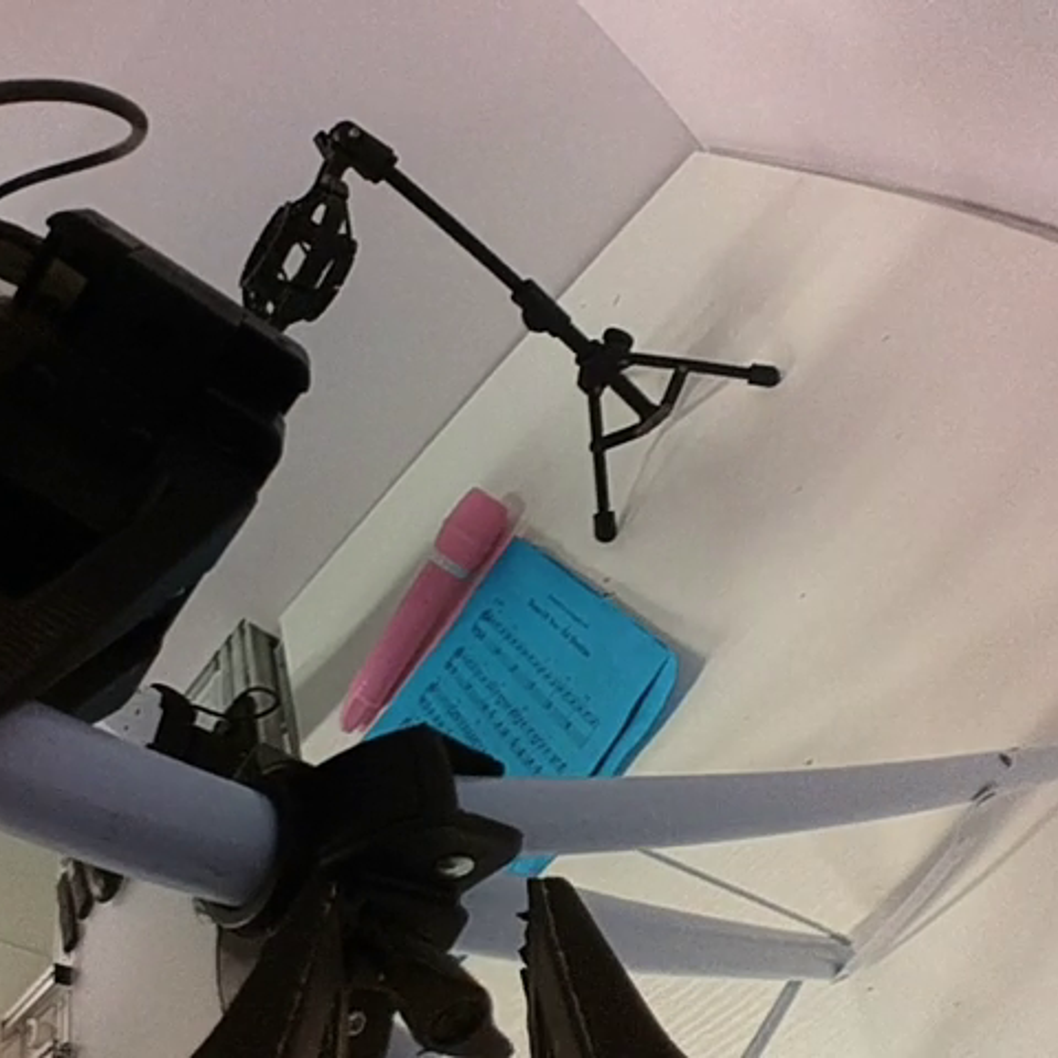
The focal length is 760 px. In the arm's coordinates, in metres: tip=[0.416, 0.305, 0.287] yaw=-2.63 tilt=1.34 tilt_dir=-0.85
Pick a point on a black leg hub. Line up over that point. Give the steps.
Black leg hub: at (395, 847)
Going straight down, the gripper lands at: (903, 995)
Gap right in the picture ≈ -0.003 m
Gap up in the picture ≈ 0.010 m
Picture right, in the arm's axes = (cos(yaw), sin(yaw)) = (cos(-2.63), sin(-2.63)) = (-0.872, -0.490)
Picture up, in the arm's axes = (-sin(yaw), cos(yaw)) = (0.490, -0.872)
Move = gap right × picture right + gap up × picture up = -0.003 × (-0.872, -0.490) + 0.010 × (0.490, -0.872) = (0.008, -0.007) m
Goal = tip + move = (0.416, 0.305) + (0.008, -0.007) = (0.424, 0.298) m
Length of the move = √(0.008² + (-0.007)²) = 0.011 m
Lined up before the move (within 0.02 m)? 0.011 < 0.02, so yes
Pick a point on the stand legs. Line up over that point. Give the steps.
Stand legs: at (812, 796)
Going straight down, the gripper lands at: (903, 995)
Gap right in the picture ≈ 0.034 m (measured in the arm's xy plane; from this camera angle, the point appears left of the landing spot)
Gap up in the picture ≈ 0.027 m
Picture right, in the arm's axes = (cos(yaw), sin(yaw)) = (cos(-2.63), sin(-2.63)) = (-0.872, -0.490)
Picture up, in the arm's axes = (-sin(yaw), cos(yaw)) = (0.490, -0.872)
Move = gap right × picture right + gap up × picture up = 0.034 × (-0.872, -0.490) + 0.027 × (0.490, -0.872) = (-0.016, -0.040) m
Goal = tip + move = (0.416, 0.305) + (-0.016, -0.040) = (0.400, 0.265) m
Length of the move = √((-0.016)² + (-0.040)²) = 0.043 m
Lined up before the move (within 0.02 m)? 0.043 ≥ 0.02, so no
